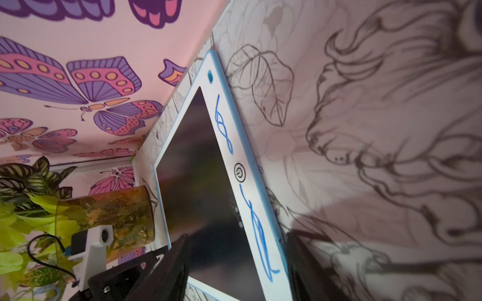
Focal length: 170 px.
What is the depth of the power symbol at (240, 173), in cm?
11.6
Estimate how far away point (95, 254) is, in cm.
27.9
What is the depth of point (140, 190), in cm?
44.1
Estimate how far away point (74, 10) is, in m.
0.133
